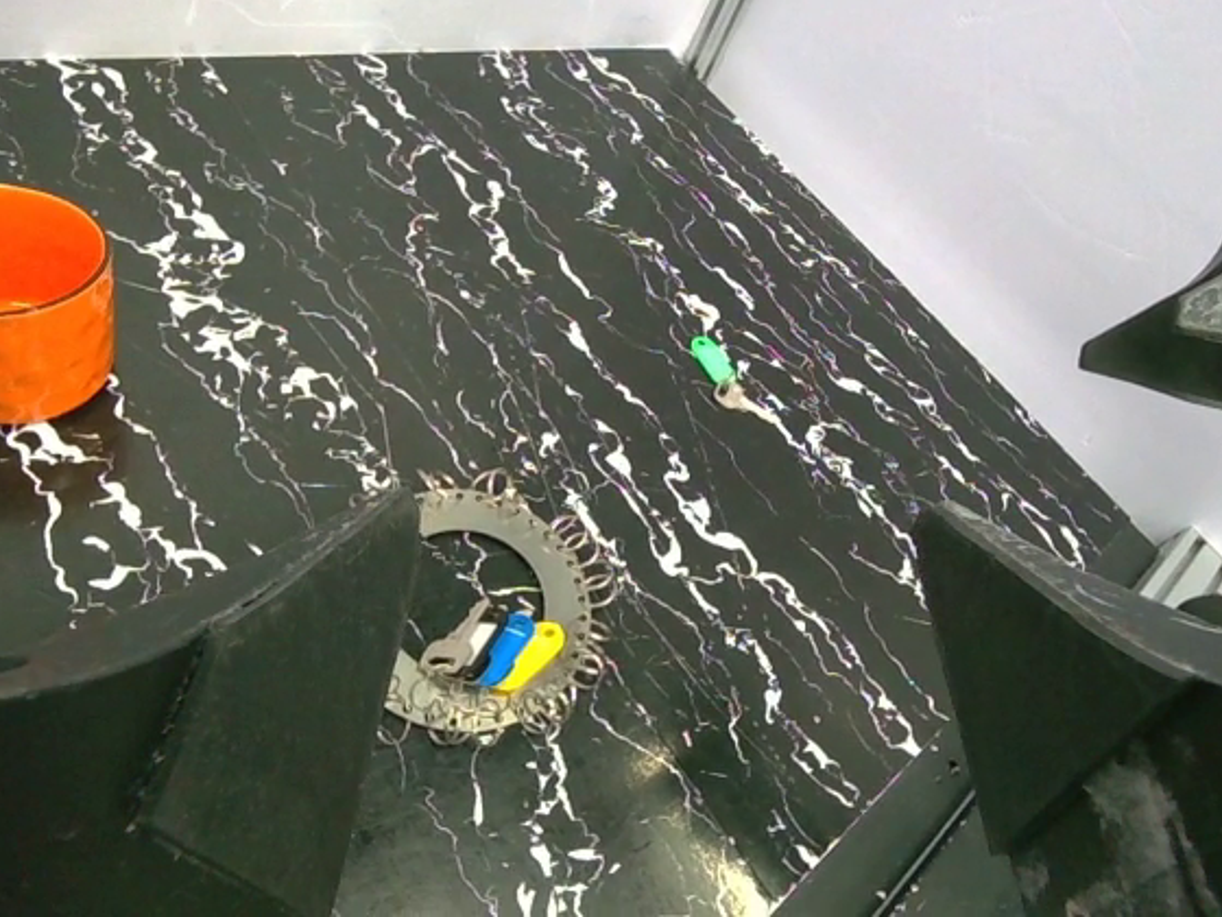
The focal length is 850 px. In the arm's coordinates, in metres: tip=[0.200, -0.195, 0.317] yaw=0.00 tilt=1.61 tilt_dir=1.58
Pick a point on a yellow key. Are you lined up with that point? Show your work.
Yellow key: at (546, 642)
Going straight down, the gripper lands at: (391, 901)
Error right in the picture ≈ 0.052 m
Error up in the picture ≈ 0.126 m
Picture right, in the arm's axes = (cos(yaw), sin(yaw)) = (cos(0.00), sin(0.00)) = (1.000, 0.000)
Picture up, in the arm's axes = (-sin(yaw), cos(yaw)) = (0.000, 1.000)
Move = error right · picture right + error up · picture up = 0.052 · (1.000, 0.000) + 0.126 · (0.000, 1.000) = (0.052, 0.126) m
Target = tip + move = (0.200, -0.195) + (0.052, 0.126) = (0.252, -0.069) m
Distance to move = √(0.052² + 0.126²) = 0.136 m
Lined up (within 0.02 m)? 0.136 ≥ 0.02, so no
